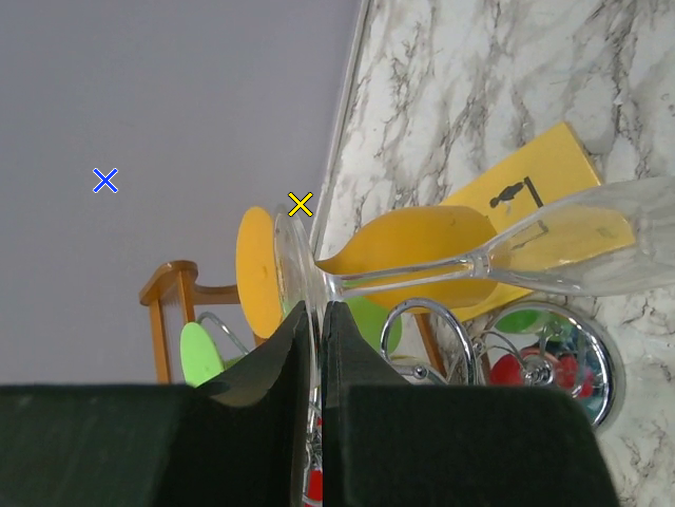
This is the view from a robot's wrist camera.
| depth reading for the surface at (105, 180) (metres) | 0.52 |
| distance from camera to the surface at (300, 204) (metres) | 0.73 |
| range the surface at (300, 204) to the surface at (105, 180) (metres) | 0.31 |
